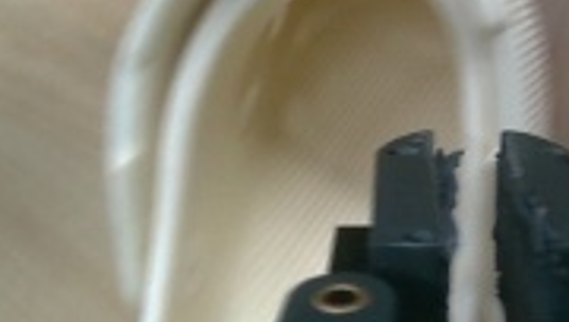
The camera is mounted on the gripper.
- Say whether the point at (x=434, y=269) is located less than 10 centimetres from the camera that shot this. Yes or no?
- yes
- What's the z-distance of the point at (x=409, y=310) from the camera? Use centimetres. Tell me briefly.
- In camera coordinates, the point at (x=409, y=310) has a depth of 7.5 centimetres.
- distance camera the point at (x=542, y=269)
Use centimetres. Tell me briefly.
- Seen from the camera, the point at (x=542, y=269) lies at a depth of 7.2 centimetres.
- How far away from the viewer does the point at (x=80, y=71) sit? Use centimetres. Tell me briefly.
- The distance between the lens and the point at (x=80, y=71) is 31.8 centimetres.
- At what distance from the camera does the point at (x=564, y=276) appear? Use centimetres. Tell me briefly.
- The point at (x=564, y=276) appears at a camera distance of 7.1 centimetres.
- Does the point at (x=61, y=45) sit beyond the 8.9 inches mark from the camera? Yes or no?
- yes
